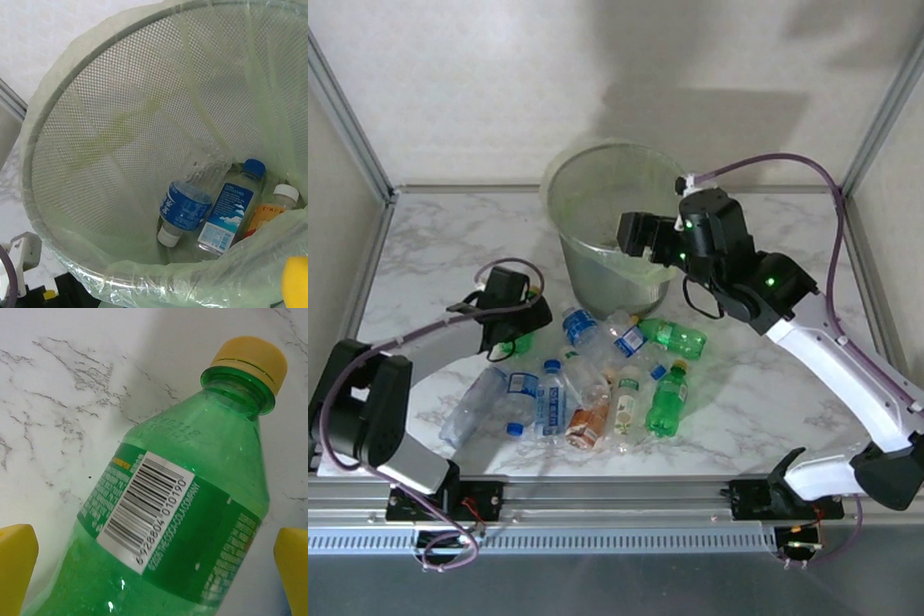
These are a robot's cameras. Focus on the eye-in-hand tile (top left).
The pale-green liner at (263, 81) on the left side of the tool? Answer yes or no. no
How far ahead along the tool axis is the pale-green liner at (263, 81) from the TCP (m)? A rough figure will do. approx. 0.25 meters
